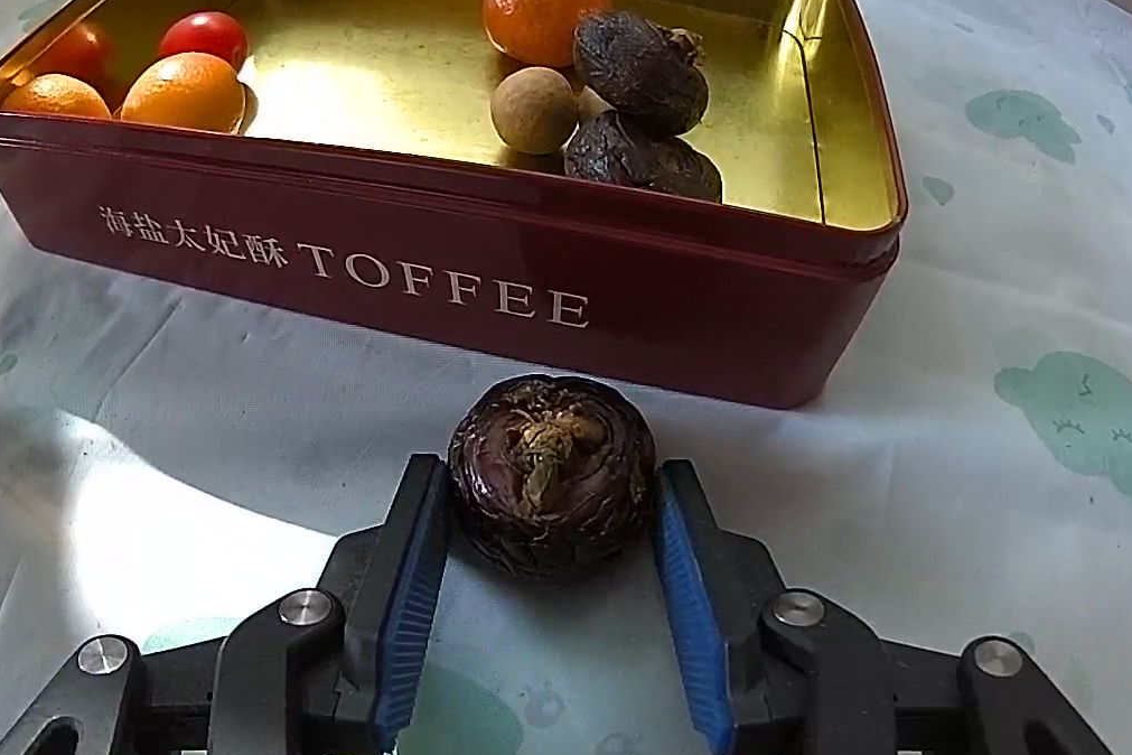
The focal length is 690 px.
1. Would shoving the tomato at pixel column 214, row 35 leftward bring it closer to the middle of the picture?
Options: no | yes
no
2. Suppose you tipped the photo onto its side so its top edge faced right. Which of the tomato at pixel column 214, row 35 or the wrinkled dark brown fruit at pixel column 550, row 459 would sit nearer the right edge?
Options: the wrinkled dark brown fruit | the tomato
the tomato
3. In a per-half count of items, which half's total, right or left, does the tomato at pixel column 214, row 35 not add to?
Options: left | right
right
